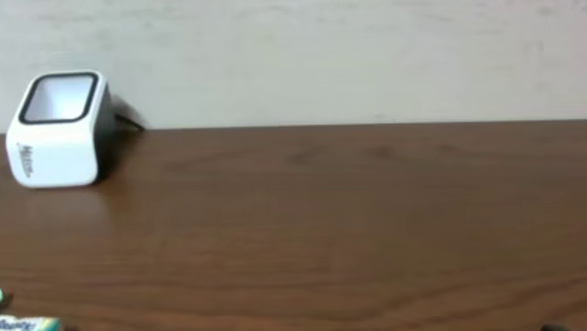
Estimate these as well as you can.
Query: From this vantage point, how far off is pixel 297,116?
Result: ~601mm
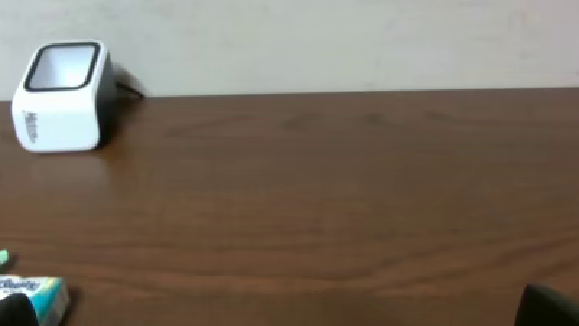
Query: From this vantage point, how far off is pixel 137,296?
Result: ~316mm
